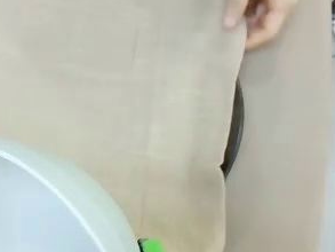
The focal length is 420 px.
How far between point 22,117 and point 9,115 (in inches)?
0.58

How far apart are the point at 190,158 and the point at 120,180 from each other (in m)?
0.072

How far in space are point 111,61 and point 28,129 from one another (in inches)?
4.37

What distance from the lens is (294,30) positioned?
436 mm

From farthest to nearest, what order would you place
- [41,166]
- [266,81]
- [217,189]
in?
[266,81], [217,189], [41,166]

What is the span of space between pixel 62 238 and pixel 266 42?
33.0 cm

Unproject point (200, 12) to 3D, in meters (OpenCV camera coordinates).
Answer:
(0.035, -0.117, 0.418)

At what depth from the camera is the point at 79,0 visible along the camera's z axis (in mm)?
419

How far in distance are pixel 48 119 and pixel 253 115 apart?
210 millimetres

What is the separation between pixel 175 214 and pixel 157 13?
0.205 m

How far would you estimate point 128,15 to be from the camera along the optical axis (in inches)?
16.56

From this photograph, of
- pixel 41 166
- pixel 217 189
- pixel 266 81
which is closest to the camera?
pixel 41 166

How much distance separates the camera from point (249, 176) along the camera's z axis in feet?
1.375

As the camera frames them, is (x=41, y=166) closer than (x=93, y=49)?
Yes

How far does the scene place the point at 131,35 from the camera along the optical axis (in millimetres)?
421

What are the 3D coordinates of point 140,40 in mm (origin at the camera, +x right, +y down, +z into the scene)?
(-27, -88, 421)

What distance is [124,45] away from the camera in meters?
0.421

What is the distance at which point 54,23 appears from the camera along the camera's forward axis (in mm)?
419

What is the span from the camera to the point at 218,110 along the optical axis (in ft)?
1.352

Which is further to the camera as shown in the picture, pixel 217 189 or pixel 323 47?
pixel 323 47

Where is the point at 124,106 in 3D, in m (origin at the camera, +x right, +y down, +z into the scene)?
(-0.043, -0.020, 0.415)

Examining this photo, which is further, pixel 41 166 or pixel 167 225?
pixel 167 225

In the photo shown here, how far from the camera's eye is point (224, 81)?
16.32 inches
